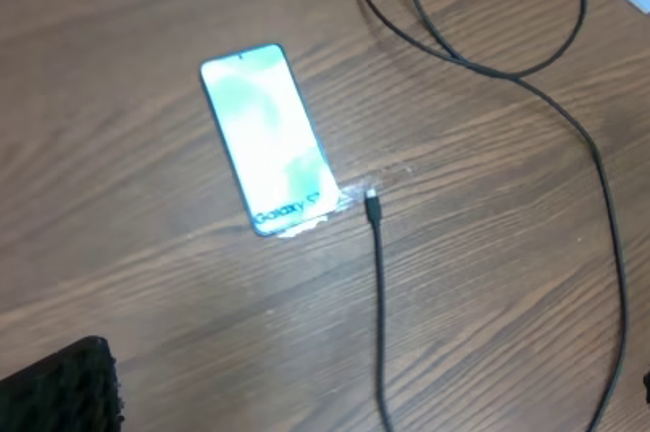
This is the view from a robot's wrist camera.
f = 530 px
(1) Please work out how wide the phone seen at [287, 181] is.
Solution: Maybe 7.3 centimetres.
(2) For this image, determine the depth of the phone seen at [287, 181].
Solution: Looks like 44.0 centimetres.
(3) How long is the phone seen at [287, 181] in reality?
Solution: Looks like 15.7 centimetres.
